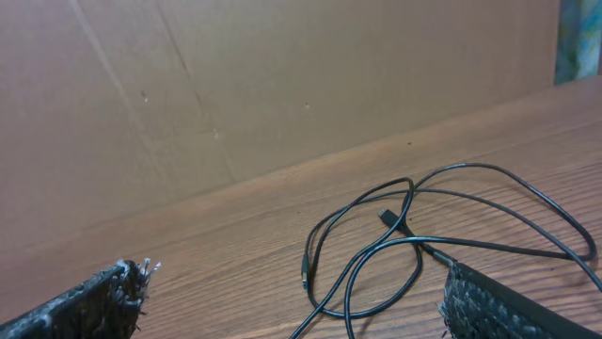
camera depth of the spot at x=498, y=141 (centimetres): 47.1
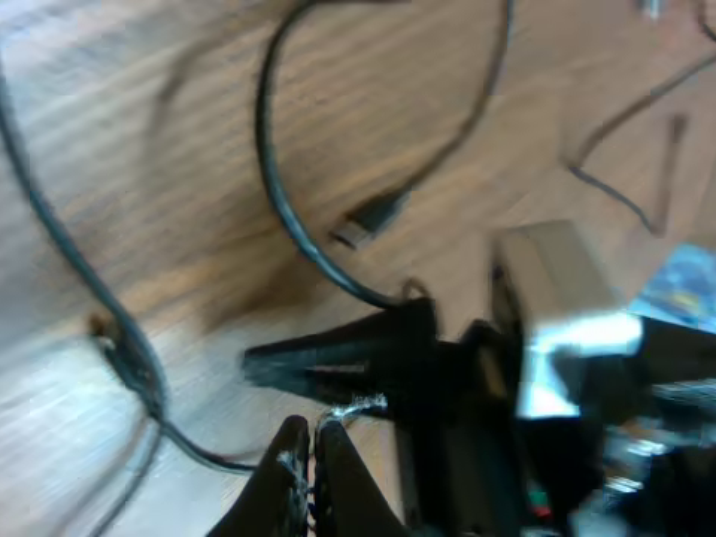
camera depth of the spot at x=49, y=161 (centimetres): 13.6
